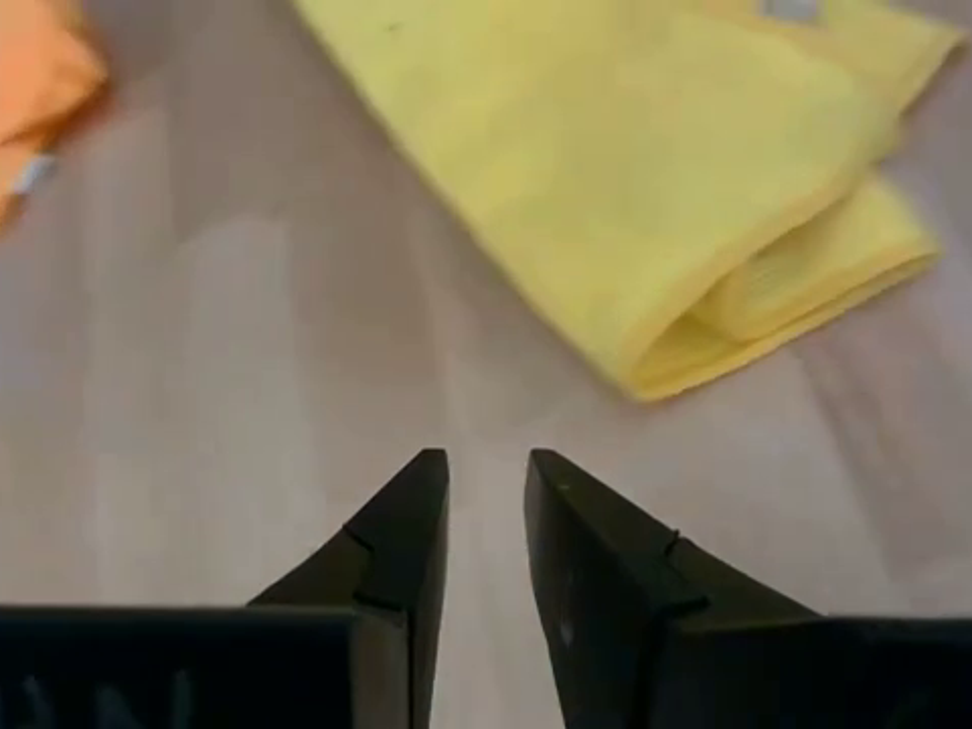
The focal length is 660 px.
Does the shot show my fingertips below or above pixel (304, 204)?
below
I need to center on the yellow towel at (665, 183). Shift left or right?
right
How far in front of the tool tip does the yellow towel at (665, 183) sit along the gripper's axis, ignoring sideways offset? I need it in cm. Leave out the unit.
8.6
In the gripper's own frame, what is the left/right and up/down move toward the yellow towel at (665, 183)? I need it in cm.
5.3 to the right, 4.2 up
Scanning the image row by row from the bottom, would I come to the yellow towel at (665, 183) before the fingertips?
no
